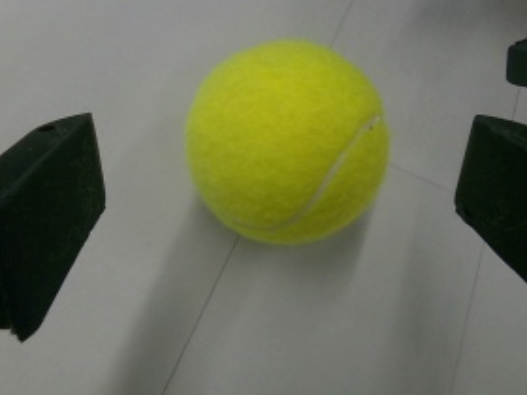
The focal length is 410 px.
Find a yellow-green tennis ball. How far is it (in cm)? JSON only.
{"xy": [288, 142], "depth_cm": 10.8}
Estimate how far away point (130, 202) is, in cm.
16.0
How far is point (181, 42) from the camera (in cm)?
19.1
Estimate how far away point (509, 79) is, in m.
0.15
